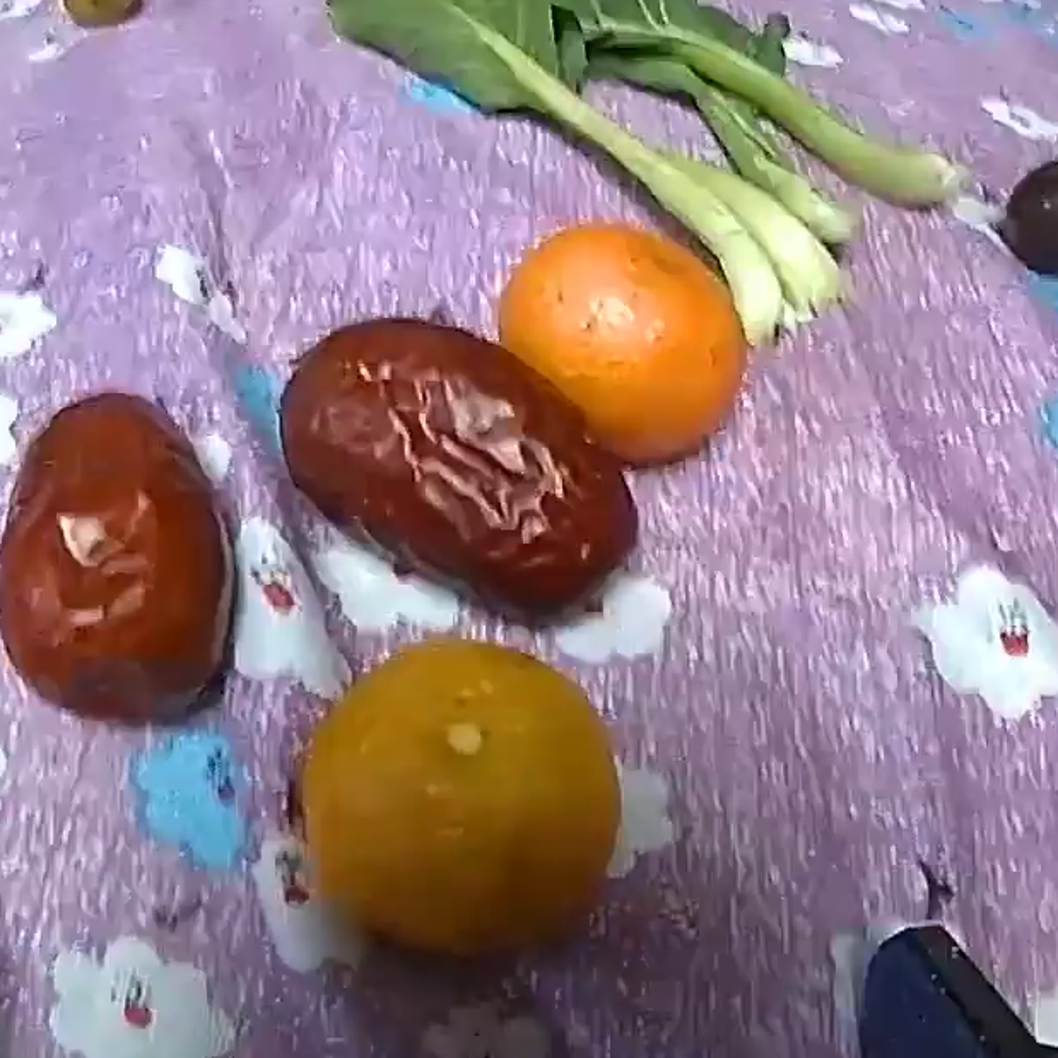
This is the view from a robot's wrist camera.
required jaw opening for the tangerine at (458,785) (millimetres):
32
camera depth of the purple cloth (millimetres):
138
